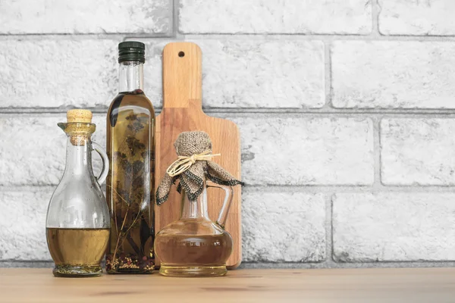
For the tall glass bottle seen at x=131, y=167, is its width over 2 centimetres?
yes

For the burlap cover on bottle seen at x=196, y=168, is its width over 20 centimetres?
no

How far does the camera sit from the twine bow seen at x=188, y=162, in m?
0.975 metres

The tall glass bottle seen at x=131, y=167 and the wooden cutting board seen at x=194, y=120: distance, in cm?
12.6 centimetres

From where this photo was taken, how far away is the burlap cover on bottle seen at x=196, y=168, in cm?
97.7 centimetres

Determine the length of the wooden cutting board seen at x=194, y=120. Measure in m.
0.297 metres

